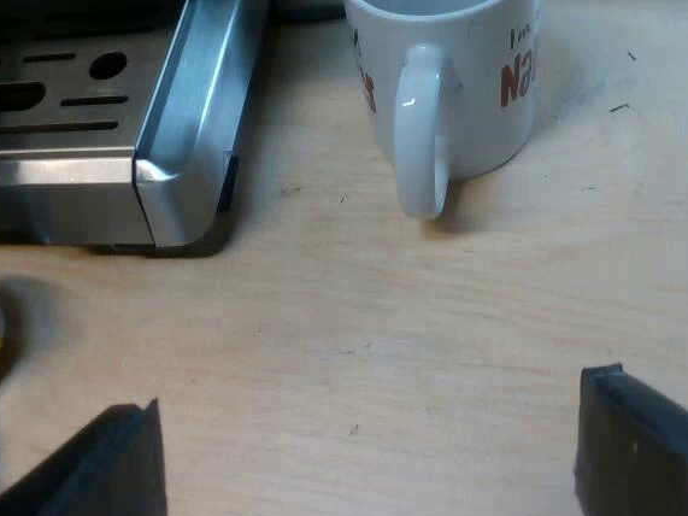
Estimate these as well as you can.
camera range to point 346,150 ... 14.9 inches.
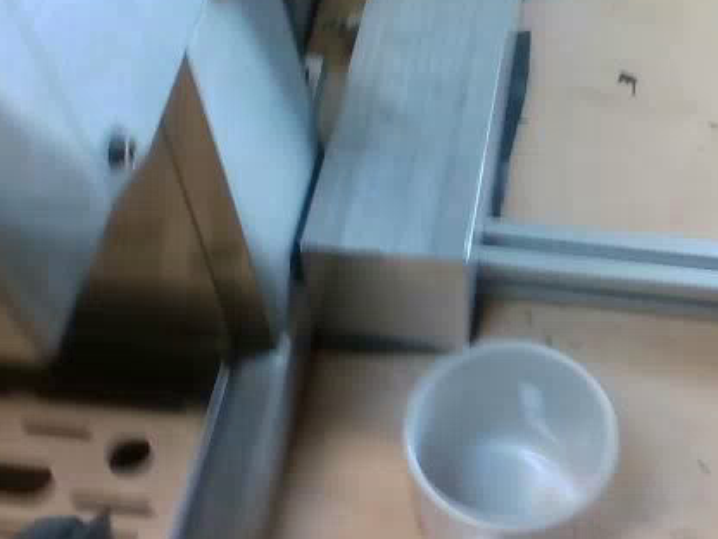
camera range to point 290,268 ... 19.2 inches.
